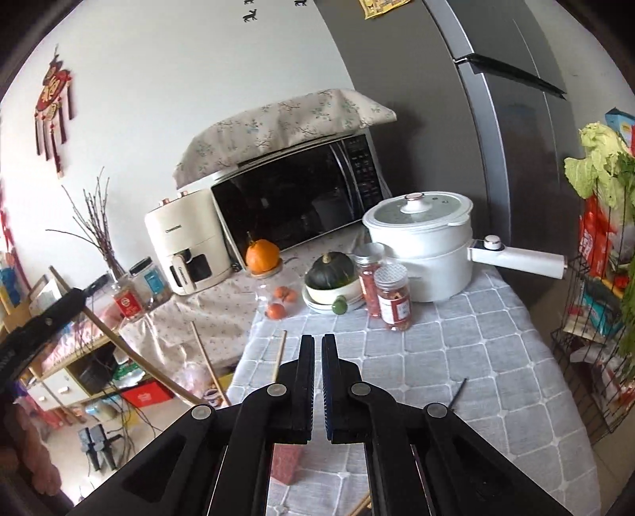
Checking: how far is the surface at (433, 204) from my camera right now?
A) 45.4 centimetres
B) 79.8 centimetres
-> A) 45.4 centimetres
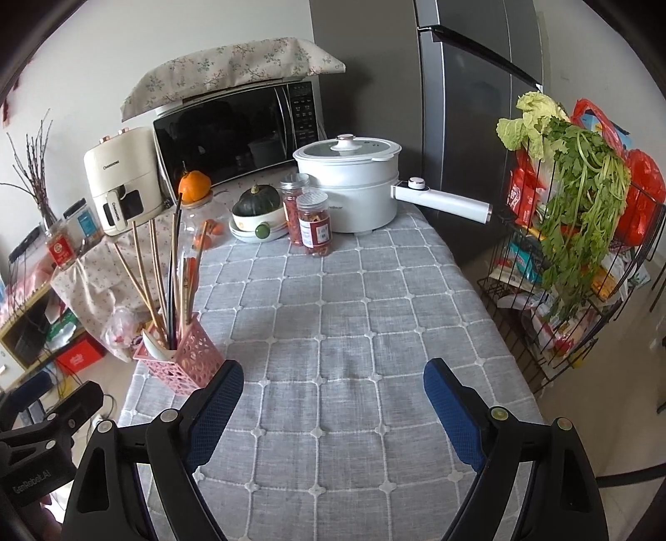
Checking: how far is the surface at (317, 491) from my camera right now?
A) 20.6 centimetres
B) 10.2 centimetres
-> A) 20.6 centimetres
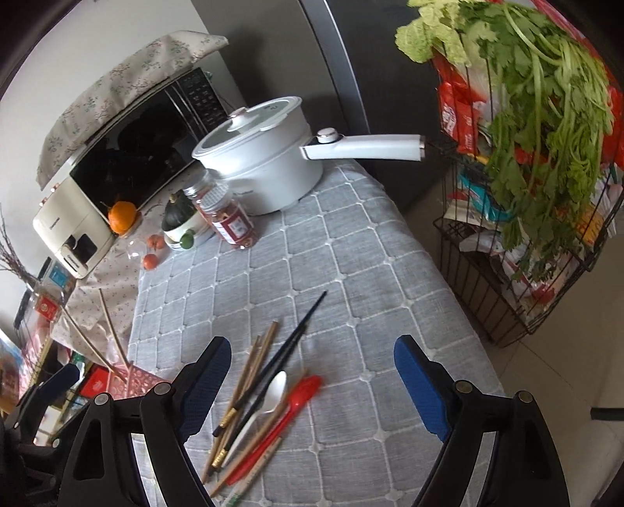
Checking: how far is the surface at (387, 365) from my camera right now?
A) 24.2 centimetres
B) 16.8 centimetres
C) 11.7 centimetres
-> A) 24.2 centimetres
